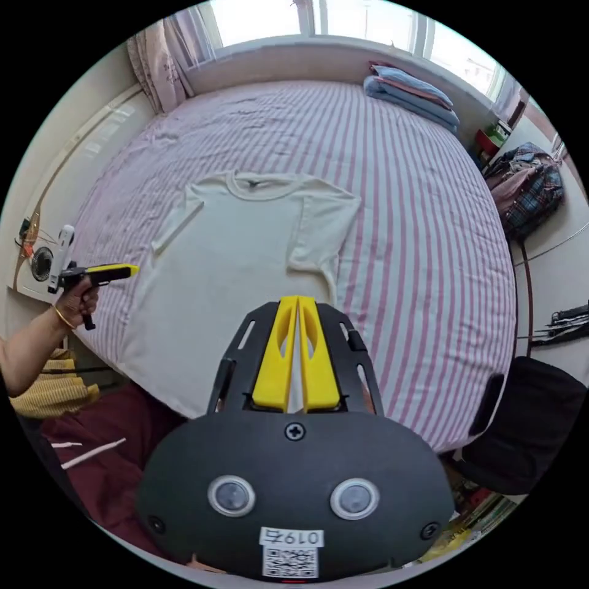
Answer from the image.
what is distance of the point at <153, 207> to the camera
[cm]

52.5 centimetres

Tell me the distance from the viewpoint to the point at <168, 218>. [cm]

48.4 centimetres

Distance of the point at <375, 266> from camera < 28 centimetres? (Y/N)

N

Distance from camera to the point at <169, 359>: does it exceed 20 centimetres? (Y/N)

Y

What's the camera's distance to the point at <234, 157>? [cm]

52.9 centimetres

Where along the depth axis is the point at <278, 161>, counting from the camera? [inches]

19.8 inches

